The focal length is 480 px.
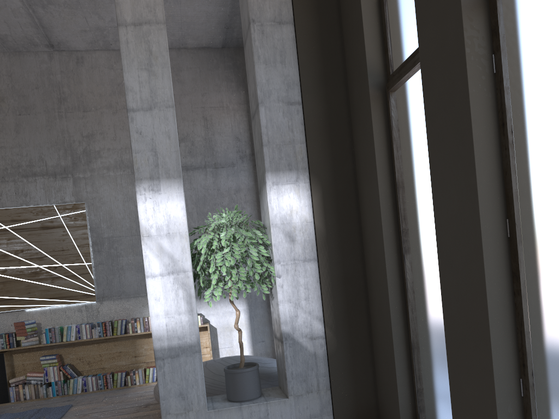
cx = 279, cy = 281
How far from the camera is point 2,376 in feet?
22.5

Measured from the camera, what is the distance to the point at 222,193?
765 centimetres

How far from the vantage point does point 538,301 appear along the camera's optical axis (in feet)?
8.43

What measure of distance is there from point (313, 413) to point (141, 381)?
3645 millimetres

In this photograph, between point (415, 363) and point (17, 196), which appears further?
point (17, 196)

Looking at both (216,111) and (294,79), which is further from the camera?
(216,111)

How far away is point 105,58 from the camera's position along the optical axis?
730cm

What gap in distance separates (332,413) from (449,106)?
9.35 ft

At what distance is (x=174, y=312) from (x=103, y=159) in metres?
4.16

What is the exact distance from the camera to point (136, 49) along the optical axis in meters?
4.12

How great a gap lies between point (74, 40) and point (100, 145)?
1.48 metres

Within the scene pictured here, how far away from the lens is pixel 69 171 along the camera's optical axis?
7.23m

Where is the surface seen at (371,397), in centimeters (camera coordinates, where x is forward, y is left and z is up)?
(455, -87, -111)

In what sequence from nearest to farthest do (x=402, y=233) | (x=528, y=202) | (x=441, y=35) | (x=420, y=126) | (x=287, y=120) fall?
(x=528, y=202) < (x=441, y=35) < (x=420, y=126) < (x=402, y=233) < (x=287, y=120)

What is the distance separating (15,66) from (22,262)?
2904 mm

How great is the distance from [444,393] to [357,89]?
2673mm

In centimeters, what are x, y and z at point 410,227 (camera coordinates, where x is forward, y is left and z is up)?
(394, -108, 45)

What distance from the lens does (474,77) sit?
8.68ft

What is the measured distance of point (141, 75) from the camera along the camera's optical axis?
413cm

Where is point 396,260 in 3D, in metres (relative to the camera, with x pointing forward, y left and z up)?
(4.04, -0.99, 0.18)

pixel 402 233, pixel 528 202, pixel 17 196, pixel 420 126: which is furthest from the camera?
pixel 17 196

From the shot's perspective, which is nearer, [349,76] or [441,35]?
[441,35]

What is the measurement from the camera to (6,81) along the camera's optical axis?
7.05 meters
